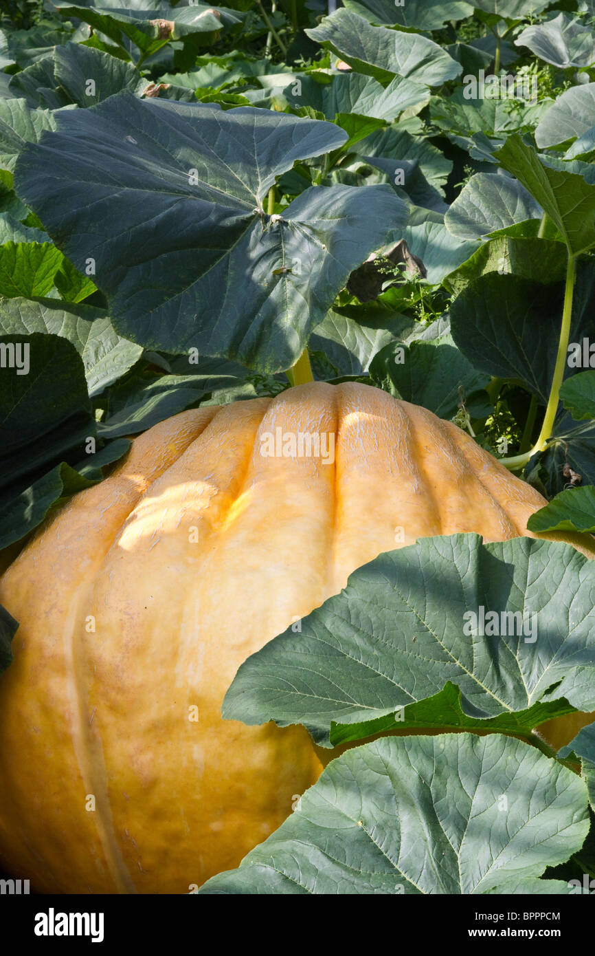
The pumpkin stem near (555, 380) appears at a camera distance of 1.8 metres.
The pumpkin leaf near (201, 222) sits 1.7 metres from the camera.
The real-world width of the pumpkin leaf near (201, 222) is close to 0.4 metres.
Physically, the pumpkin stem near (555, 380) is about 0.3 metres in length.
